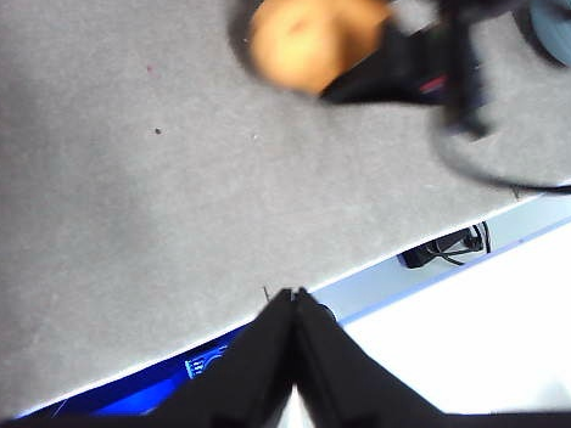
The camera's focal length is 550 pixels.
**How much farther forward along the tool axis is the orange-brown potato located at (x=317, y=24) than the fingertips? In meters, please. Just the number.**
0.204

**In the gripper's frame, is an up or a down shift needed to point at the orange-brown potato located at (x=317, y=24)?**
up

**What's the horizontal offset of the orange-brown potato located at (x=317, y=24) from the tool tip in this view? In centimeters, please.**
1.2 to the right

